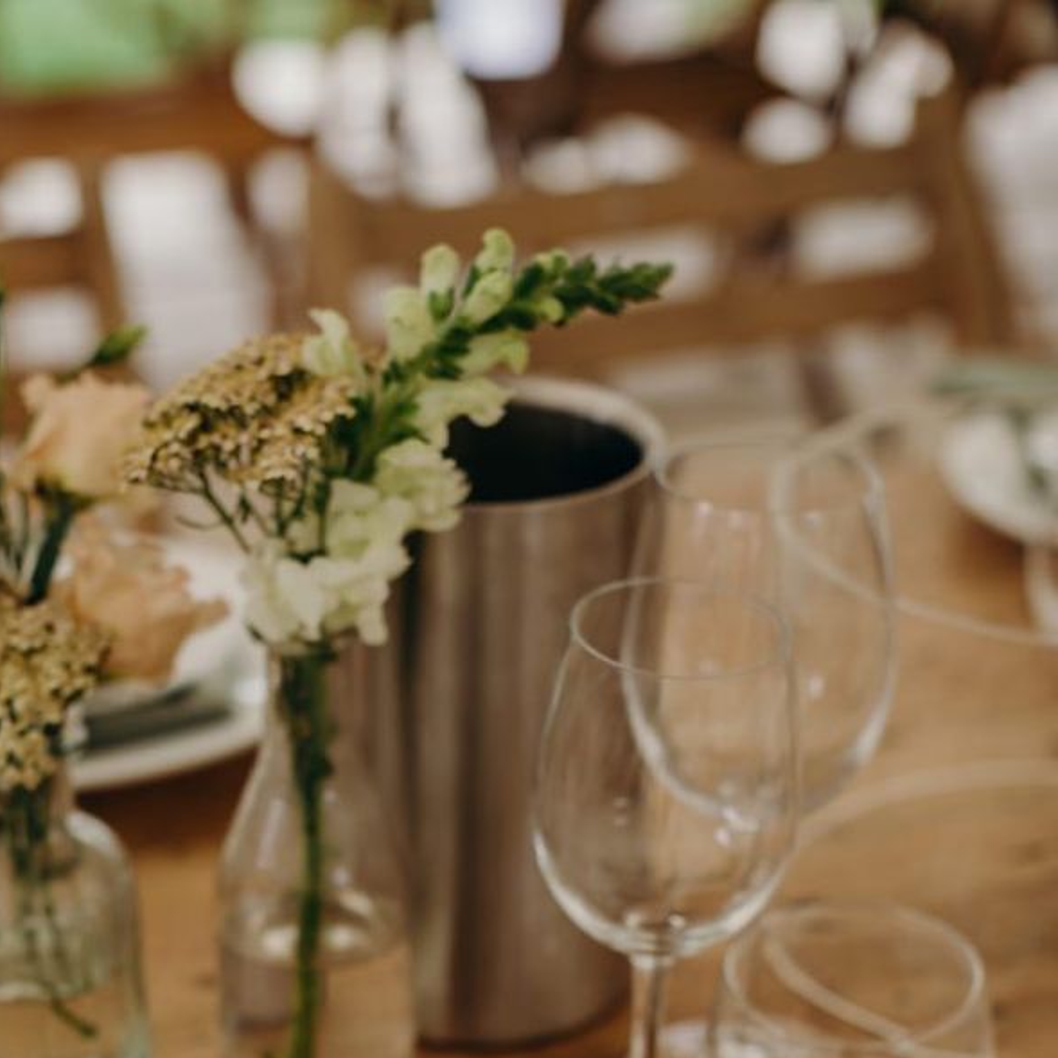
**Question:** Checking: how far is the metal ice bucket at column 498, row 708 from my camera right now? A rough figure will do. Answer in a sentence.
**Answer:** The metal ice bucket at column 498, row 708 sits about 1093 mm away.

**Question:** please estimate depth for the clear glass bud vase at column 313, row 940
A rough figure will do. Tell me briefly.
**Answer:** Roughly 1066 mm.

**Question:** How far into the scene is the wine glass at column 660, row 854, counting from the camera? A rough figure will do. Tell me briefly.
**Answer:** About 1001 mm from the camera.

